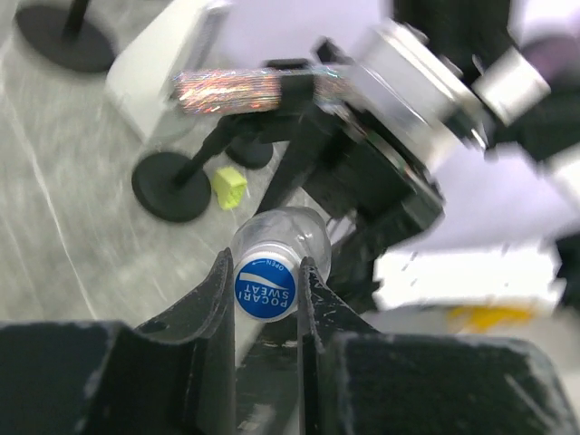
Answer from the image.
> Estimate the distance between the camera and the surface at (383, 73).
13.3 cm, roughly.
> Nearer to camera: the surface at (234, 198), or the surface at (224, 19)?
It looks like the surface at (224, 19) is nearer.
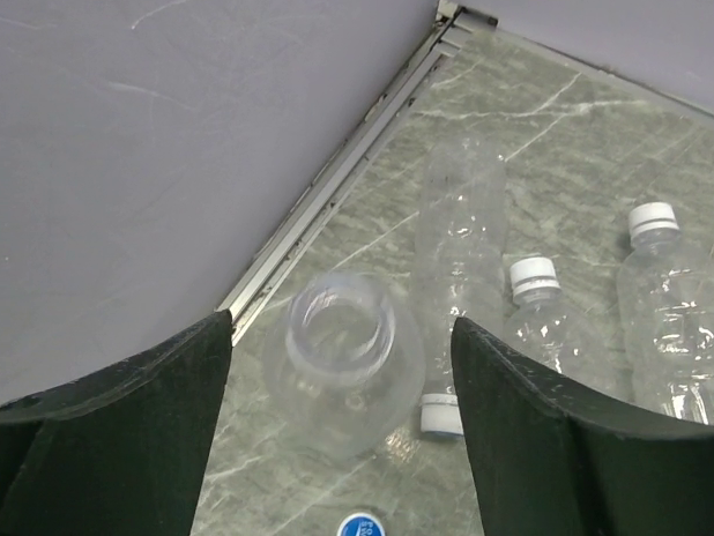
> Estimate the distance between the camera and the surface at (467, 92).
43.0 cm, roughly.
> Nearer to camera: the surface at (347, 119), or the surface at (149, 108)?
It looks like the surface at (149, 108) is nearer.
